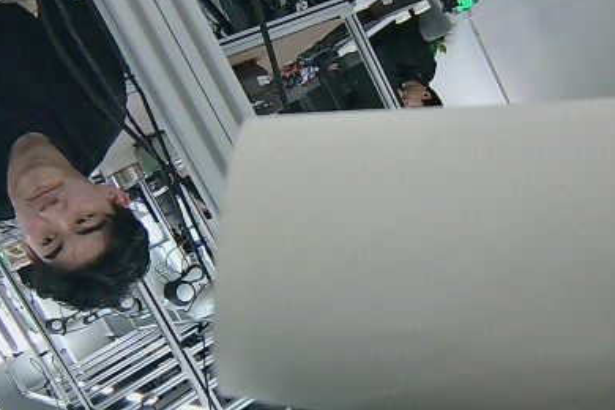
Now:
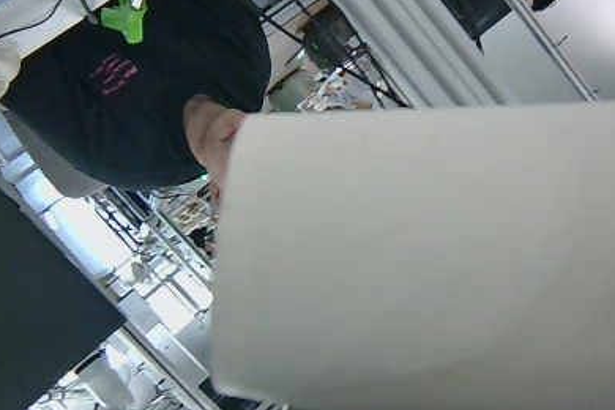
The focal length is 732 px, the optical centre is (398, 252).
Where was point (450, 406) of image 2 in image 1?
moved
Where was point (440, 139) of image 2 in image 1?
moved
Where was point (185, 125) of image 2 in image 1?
[9, 161]
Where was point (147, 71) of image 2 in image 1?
out of view
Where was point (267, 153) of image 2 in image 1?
moved
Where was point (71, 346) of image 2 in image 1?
out of view
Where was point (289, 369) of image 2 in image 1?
moved
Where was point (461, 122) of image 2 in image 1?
moved
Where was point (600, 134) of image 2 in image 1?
moved
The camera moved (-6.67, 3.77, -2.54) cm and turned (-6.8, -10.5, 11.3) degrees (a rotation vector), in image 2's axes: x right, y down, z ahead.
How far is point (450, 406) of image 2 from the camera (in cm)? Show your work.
In image 1: it moved, so can't triangulate
Estimated depth ≈ 11.9 cm
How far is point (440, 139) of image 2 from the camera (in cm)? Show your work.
In image 1: it moved, so can't triangulate
Estimated depth ≈ 12.1 cm
